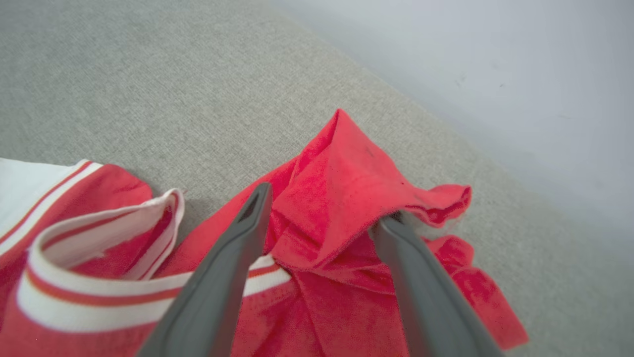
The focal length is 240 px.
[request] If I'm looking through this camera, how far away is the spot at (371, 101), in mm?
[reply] 209
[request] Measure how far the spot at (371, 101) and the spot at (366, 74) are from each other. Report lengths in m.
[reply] 0.034
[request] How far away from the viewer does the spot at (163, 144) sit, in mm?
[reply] 162
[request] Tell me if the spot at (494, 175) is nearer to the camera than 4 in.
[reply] No
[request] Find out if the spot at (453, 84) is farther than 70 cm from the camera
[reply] No
